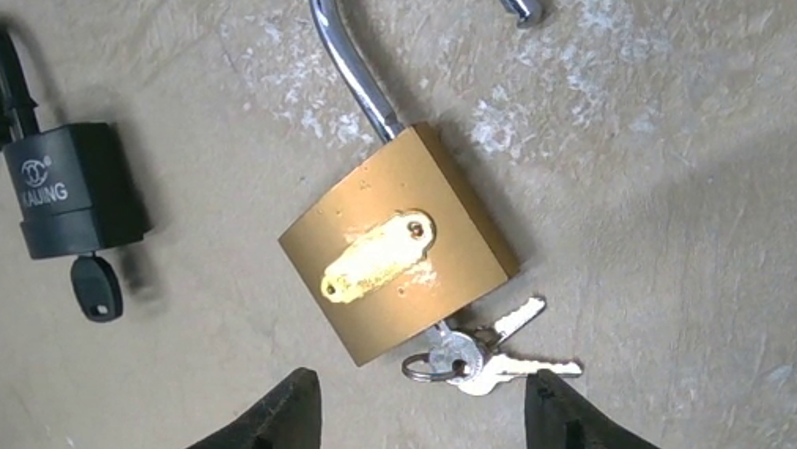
1. Suppose the camera faces due south. Is the brass padlock at (396, 246) on the west or east side of the black padlock at (81, 205)?
west
2. To shift the view from the brass padlock at (396, 246) toward the black padlock at (81, 205), should the camera pan left or right?
left
